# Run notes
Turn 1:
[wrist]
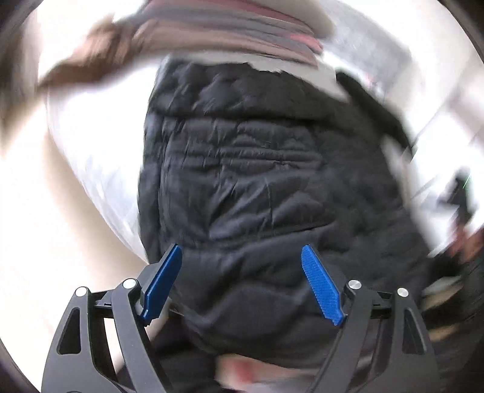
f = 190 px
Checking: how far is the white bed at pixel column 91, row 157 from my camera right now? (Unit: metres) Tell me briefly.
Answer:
Approximately 0.193 meters.
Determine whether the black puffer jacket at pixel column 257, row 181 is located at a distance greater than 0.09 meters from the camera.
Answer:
yes
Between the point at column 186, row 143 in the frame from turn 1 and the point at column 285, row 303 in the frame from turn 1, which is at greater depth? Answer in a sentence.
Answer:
I think the point at column 186, row 143 in the frame from turn 1.
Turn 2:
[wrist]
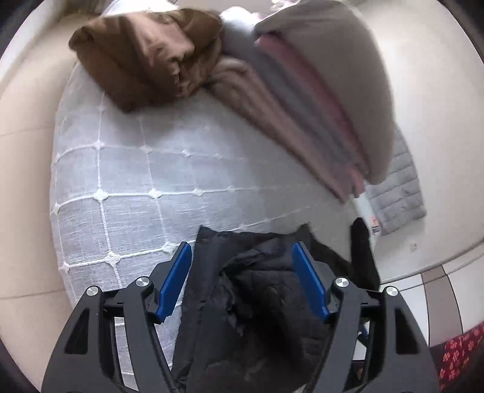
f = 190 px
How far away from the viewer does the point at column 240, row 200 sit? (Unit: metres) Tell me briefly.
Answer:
Roughly 0.336 meters.
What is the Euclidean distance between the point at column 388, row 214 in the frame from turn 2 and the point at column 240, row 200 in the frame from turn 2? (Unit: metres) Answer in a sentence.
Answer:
It comes to 1.921 meters.
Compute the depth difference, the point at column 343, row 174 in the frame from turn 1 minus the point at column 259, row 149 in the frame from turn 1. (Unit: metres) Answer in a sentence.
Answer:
My estimate is 0.048 meters.
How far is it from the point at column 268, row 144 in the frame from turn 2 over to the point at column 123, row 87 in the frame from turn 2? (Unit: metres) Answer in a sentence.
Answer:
The distance is about 0.393 meters.
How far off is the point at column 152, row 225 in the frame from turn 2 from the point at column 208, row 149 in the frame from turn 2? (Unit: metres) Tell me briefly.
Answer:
Straight line: 0.184 meters.
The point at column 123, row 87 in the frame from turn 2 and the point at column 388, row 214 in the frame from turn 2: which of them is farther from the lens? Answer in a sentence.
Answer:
The point at column 388, row 214 in the frame from turn 2 is more distant.
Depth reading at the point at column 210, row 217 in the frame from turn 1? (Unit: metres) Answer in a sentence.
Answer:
Its depth is about 0.183 meters.
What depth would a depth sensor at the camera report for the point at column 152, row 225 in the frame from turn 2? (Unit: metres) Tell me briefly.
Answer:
Somewhere near 0.203 meters.
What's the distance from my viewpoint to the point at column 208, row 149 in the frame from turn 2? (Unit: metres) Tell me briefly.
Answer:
Somewhere near 0.332 meters.
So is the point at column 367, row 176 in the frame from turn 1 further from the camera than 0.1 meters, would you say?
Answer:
yes
